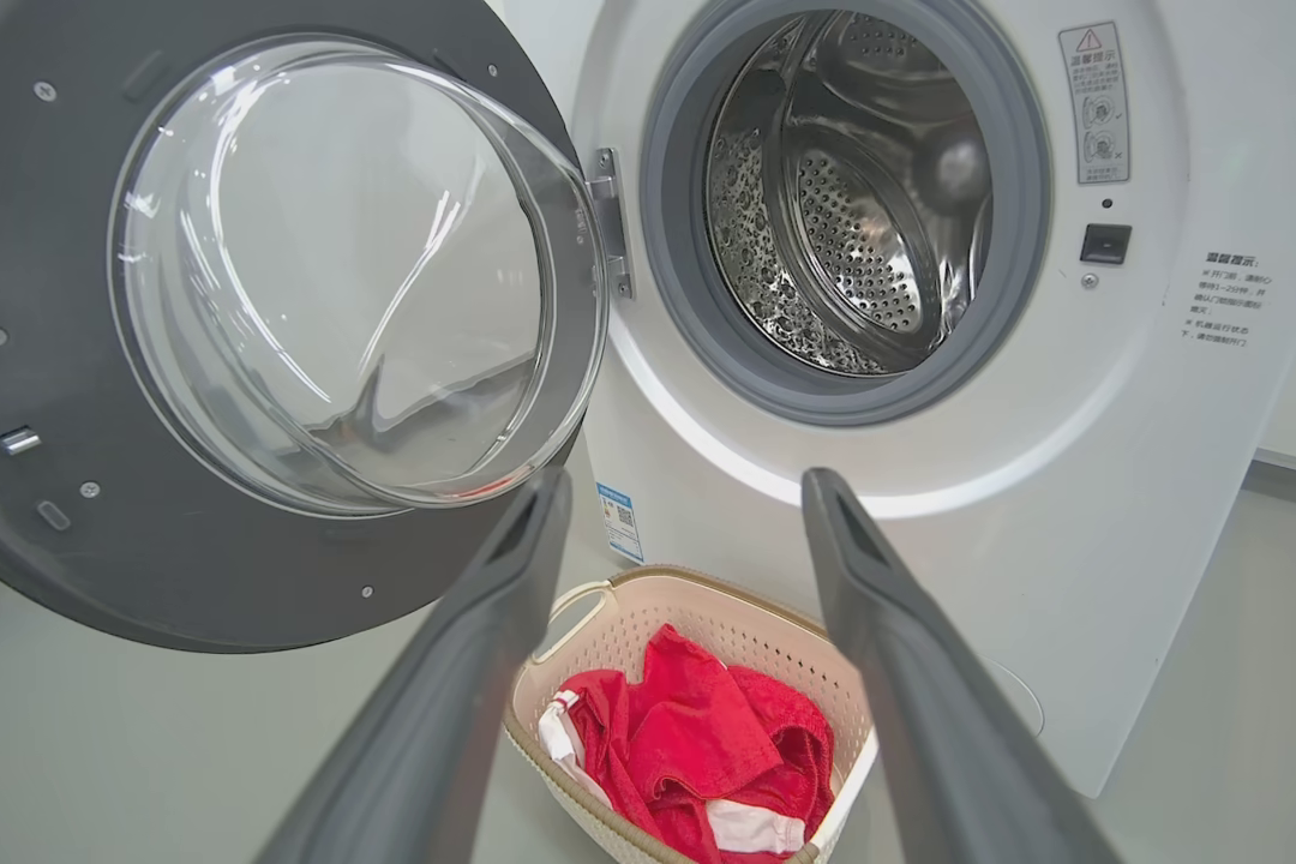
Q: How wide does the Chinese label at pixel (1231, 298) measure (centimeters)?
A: roughly 3.2 centimeters
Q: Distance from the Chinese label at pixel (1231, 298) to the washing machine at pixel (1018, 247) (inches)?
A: Straight line: 4.3 inches.
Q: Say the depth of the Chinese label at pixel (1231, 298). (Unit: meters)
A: Its depth is about 0.287 meters.
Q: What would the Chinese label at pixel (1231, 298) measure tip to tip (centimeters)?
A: I'd guess 4.5 centimeters.
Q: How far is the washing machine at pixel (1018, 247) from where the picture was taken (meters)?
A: 0.352 meters, roughly.
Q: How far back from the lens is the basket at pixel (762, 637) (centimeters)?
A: Somewhere near 56.1 centimeters.
